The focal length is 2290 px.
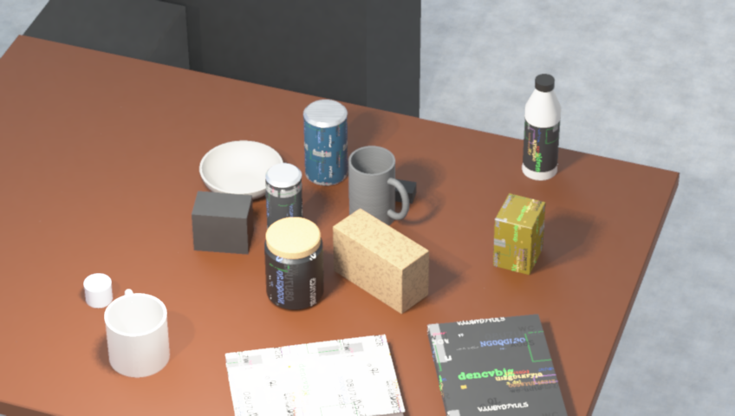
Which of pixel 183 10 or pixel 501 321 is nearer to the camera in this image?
pixel 501 321

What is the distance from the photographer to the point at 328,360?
3195mm

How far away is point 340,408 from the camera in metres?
3.12

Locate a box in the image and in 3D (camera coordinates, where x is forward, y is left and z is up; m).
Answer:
(518, 234), at (3.313, -0.219, -0.038)

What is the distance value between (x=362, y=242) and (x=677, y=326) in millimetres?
1319

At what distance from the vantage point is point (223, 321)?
3.28 meters

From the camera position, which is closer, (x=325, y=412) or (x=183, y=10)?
(x=325, y=412)

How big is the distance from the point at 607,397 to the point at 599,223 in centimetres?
91.5

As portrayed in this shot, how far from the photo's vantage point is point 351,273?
10.939 ft

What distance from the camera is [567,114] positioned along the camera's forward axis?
4.95 m

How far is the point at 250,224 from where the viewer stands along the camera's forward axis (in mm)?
3397

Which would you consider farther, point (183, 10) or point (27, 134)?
point (183, 10)

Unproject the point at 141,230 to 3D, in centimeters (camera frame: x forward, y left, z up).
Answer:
(343.4, 33.9, -3.4)

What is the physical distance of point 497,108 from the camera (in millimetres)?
4964

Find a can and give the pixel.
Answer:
[325,142]

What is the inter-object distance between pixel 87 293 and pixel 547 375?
67.4cm

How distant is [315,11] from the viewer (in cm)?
438.0

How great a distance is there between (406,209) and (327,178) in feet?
0.56

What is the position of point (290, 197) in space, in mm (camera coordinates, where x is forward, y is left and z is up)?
(3324, 111, 16)
